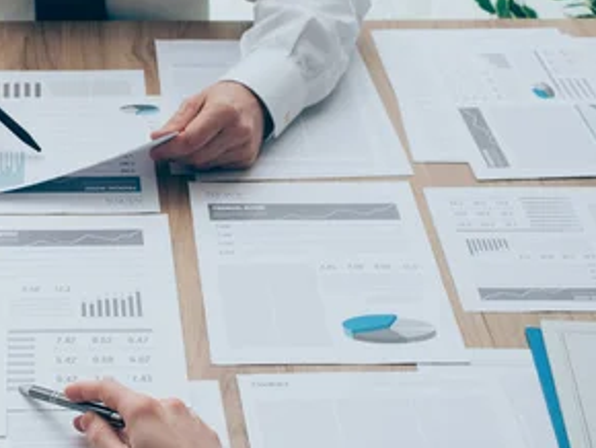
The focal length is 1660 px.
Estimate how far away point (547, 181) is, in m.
1.528
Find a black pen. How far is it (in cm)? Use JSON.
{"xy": [72, 403], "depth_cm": 130.1}
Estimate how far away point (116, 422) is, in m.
1.285
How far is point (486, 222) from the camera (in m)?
1.478
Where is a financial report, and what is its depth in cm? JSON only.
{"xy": [319, 276], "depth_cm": 142.3}
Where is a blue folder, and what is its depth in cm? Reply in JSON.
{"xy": [564, 442], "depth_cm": 129.3}
